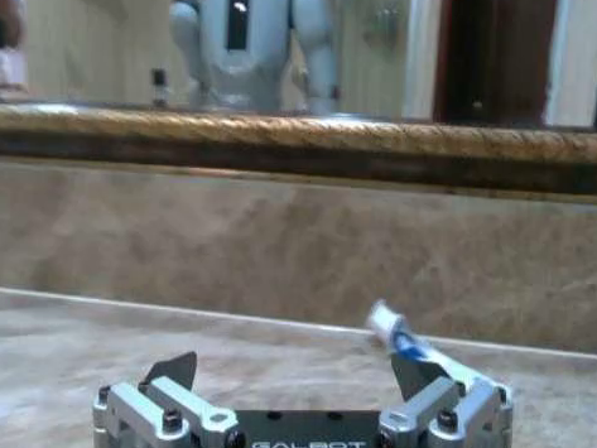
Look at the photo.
Q: Of the point at <359, 393> and the point at <384, 181>, which is a longer way from the camera?
A: The point at <384, 181>.
Q: Give me the depth of the point at <17, 208>.
A: 0.488 m.
Q: For the log: distance between the point at <34, 319> and the point at <17, 208>?
A: 0.118 m.
Q: Please tell me the depth of the point at <164, 144> as seen from the camera.
A: 0.458 m.
Q: Estimate the distance between the camera and the point at <34, 319>.
A: 0.442 m.
